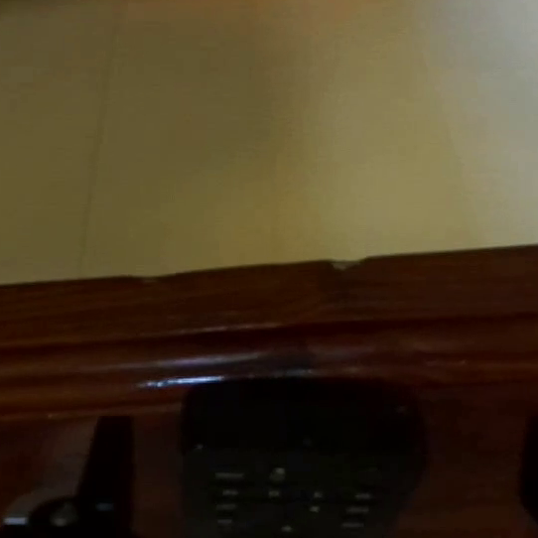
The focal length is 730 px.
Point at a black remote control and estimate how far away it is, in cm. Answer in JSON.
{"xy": [301, 482], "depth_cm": 17.9}
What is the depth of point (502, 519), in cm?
22.9
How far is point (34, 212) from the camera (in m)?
0.349
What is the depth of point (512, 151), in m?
0.342
